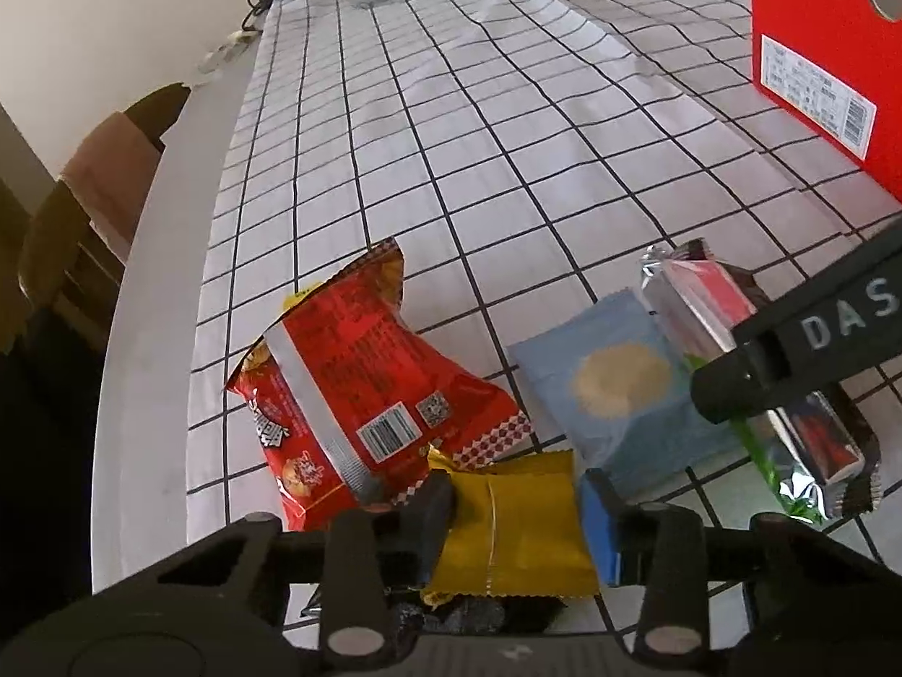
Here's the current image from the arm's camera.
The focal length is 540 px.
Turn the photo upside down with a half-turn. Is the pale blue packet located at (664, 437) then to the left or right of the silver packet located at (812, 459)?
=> Right.
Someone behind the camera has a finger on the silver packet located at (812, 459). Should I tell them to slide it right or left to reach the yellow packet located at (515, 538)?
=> Left.
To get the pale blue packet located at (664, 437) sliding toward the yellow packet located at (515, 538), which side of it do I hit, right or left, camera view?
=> Right.
